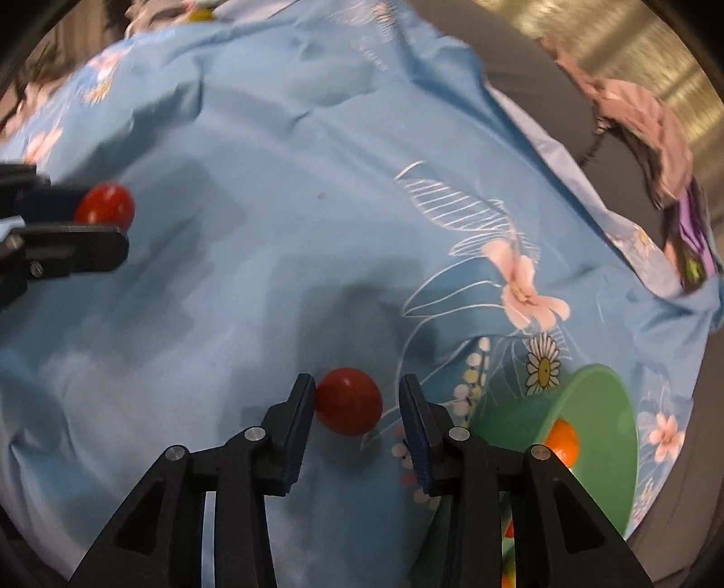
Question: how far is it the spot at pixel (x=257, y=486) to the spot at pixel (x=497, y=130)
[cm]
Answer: That's roughly 48.7 cm.

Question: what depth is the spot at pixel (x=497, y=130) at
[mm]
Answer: Somewhere near 329 mm.

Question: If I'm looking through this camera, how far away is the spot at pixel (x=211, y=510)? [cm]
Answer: 9.4 cm or so.

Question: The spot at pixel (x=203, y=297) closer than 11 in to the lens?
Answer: Yes

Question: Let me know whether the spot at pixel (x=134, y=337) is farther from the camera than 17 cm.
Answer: No

